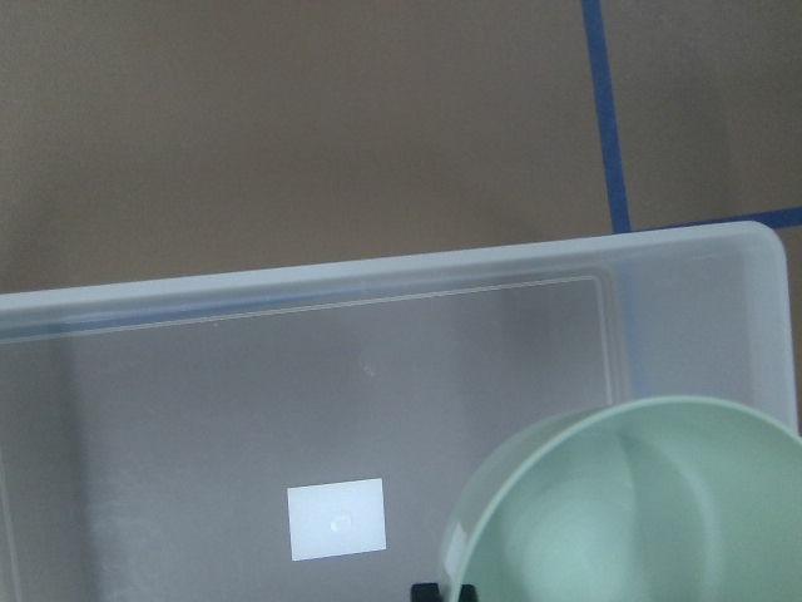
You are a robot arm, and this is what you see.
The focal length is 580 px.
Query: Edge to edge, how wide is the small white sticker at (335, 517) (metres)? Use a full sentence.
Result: The width across the small white sticker at (335, 517) works out to 0.044 m.
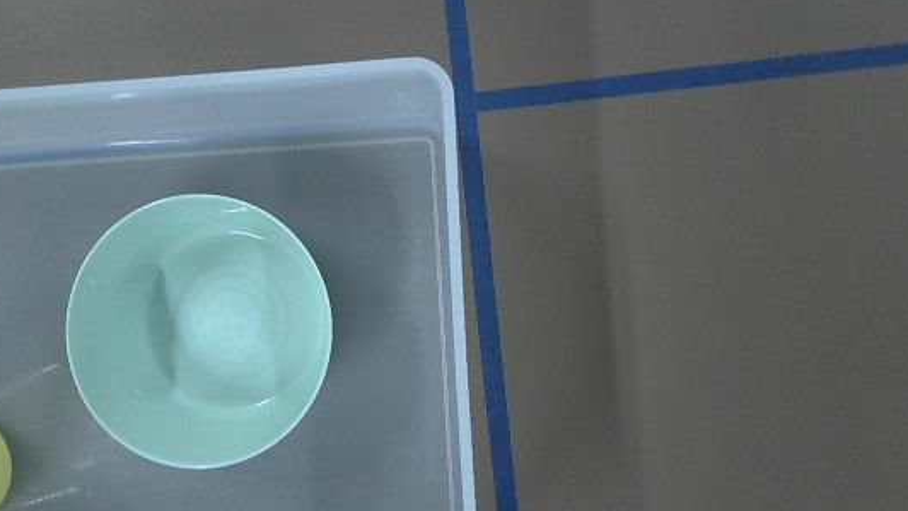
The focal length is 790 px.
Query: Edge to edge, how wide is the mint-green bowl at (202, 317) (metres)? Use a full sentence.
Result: The width across the mint-green bowl at (202, 317) works out to 0.116 m.
